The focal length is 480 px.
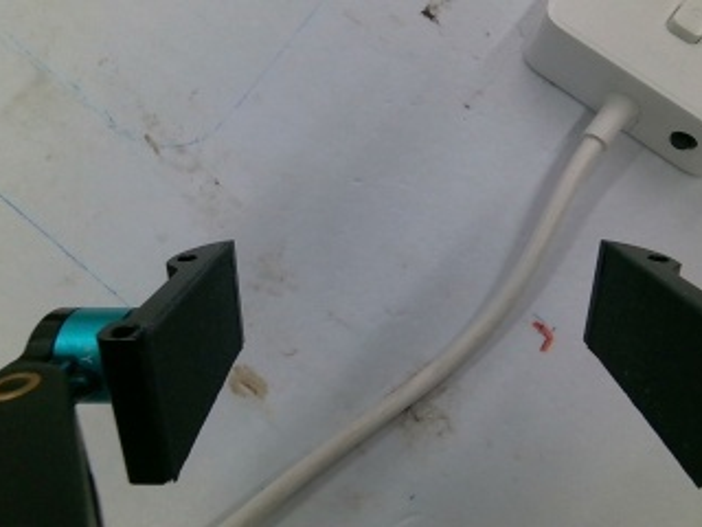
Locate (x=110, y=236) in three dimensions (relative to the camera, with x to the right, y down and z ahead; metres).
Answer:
(-0.098, -0.011, 0.199)

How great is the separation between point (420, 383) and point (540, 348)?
4.7 centimetres

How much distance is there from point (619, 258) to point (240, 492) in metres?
0.156

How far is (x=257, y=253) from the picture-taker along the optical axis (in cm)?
19.1

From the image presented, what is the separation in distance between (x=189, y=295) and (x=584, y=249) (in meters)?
0.148

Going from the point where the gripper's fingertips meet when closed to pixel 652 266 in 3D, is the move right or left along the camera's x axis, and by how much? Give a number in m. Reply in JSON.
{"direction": "right", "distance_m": 0.043}

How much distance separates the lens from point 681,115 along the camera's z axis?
0.500ft

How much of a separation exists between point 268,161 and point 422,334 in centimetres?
9.2

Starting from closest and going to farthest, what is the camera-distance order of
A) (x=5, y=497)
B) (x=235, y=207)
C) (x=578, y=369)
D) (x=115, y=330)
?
1. (x=5, y=497)
2. (x=115, y=330)
3. (x=578, y=369)
4. (x=235, y=207)

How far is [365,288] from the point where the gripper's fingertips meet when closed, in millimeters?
72

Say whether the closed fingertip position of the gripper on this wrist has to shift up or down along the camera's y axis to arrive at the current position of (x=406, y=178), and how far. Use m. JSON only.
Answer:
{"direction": "up", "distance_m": 0.041}

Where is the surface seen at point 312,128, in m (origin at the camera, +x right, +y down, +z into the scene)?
(-0.015, -0.055, 0.194)

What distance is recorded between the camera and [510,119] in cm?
18.5

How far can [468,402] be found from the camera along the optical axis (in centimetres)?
17.4

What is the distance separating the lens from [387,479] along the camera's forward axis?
17.5 centimetres

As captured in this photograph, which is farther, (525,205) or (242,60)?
(242,60)

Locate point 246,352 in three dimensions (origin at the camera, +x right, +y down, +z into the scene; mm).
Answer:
(-40, 34, 186)

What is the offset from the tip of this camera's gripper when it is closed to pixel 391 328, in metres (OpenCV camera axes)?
(0.001, 0.017, 0.068)

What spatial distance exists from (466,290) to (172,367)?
0.410 ft

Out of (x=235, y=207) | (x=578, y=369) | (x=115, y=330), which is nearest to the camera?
(x=115, y=330)

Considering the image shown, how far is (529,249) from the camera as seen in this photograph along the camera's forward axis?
0.173m

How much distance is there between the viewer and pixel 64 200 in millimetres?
203

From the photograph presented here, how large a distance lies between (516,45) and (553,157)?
4.9 cm

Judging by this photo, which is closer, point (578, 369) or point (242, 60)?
point (578, 369)

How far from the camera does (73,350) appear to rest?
0.258ft

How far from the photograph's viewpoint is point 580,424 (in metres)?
0.169
